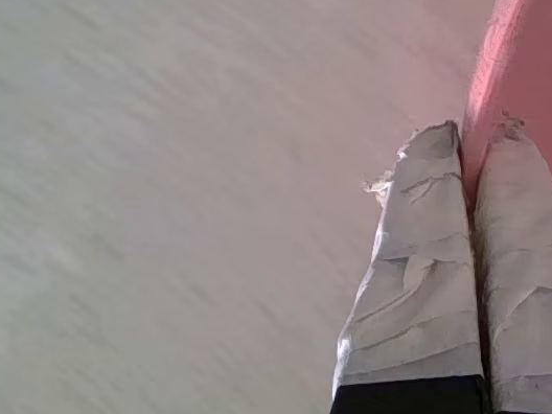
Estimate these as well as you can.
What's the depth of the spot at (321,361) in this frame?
I'd say 0.228 m.

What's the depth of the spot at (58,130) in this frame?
I'd say 0.187 m.

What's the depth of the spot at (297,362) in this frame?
I'd say 0.229 m.

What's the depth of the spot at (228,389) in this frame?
I'd say 0.234 m.

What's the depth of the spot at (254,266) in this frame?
I'd say 0.207 m.

